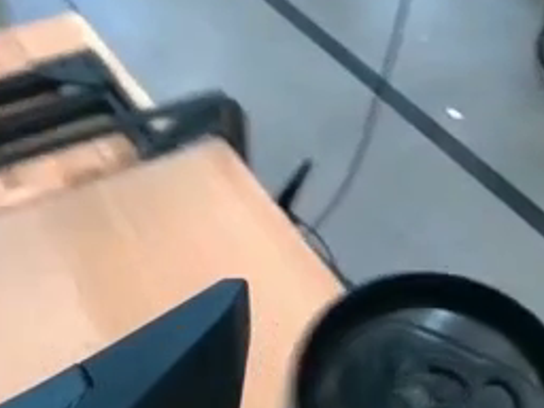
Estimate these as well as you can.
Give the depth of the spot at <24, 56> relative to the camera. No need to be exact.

roughly 29 inches

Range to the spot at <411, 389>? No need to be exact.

roughly 5 inches

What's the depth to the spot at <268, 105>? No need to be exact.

roughly 80 inches

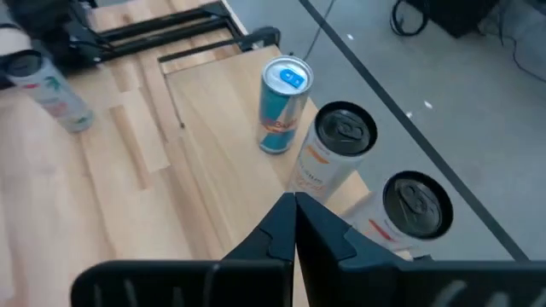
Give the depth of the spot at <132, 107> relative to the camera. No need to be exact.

roughly 23 inches

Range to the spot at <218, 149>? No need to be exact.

roughly 15 inches

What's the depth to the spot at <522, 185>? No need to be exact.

roughly 61 inches

